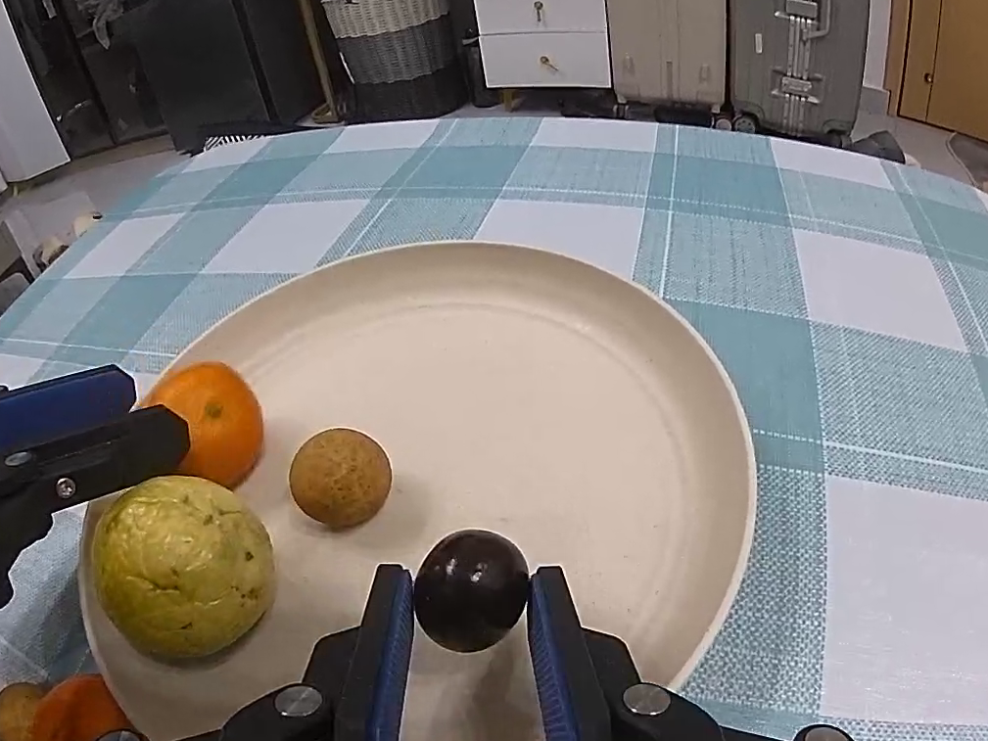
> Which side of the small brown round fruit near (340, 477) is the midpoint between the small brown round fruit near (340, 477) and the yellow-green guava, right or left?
Left.
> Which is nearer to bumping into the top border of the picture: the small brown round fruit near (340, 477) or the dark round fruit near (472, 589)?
The small brown round fruit.
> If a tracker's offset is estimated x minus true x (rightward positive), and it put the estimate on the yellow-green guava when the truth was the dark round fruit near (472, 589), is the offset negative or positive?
Negative.
